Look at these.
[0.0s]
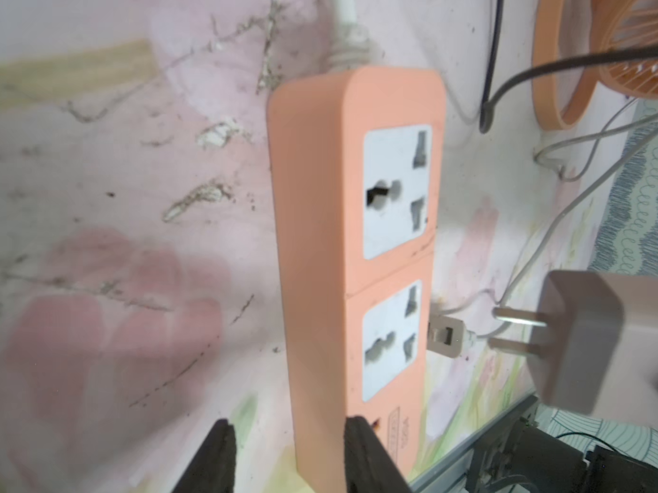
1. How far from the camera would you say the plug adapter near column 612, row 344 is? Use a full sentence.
The z-distance from the camera to the plug adapter near column 612, row 344 is 10.4 centimeters.
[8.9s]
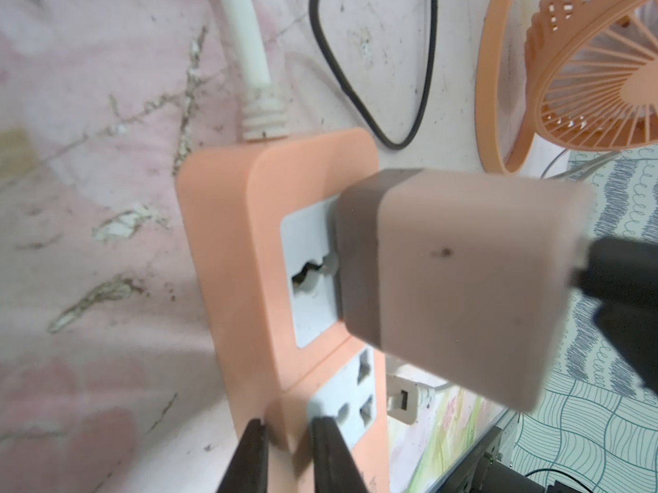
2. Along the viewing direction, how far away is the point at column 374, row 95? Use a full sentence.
Relative to the camera, the point at column 374, row 95 sits at a depth of 14.3 centimeters.
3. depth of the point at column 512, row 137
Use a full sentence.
The z-distance from the camera to the point at column 512, row 137 is 31.1 centimeters.
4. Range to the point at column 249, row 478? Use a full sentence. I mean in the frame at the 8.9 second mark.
Looking through the camera, the point at column 249, row 478 is about 6.8 centimeters away.
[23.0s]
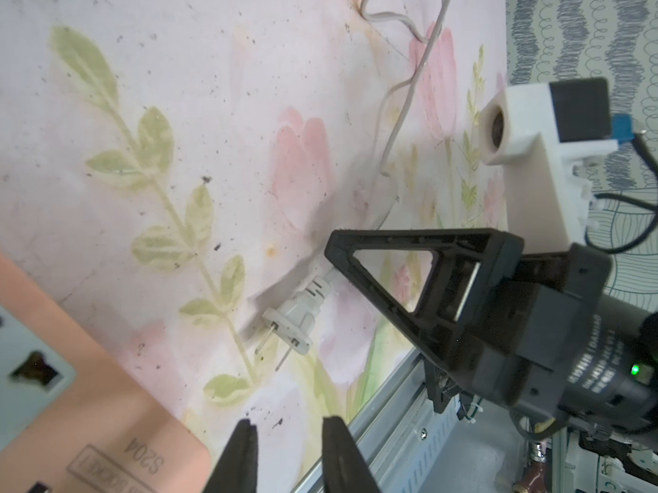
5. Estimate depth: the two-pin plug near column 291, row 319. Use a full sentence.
The range from the camera to the two-pin plug near column 291, row 319 is 17.0 centimeters.
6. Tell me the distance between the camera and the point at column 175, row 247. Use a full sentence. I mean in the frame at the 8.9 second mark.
The z-distance from the camera to the point at column 175, row 247 is 8.3 centimeters.
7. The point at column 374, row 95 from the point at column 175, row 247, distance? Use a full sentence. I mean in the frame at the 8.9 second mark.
The actual distance between the point at column 374, row 95 and the point at column 175, row 247 is close to 10.4 centimeters.
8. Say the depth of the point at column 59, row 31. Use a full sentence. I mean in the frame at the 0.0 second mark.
Seen from the camera, the point at column 59, row 31 lies at a depth of 5.9 centimeters.
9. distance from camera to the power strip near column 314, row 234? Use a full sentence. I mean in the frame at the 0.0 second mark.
The power strip near column 314, row 234 is at a depth of 9.4 centimeters.
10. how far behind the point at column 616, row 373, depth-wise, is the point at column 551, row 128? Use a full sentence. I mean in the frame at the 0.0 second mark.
Taking the point at column 616, row 373 as the reference, the point at column 551, row 128 is farther away by 16.5 centimeters.
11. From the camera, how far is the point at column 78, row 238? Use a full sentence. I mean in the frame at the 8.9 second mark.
The distance from the camera to the point at column 78, row 238 comes out to 6.5 centimeters.
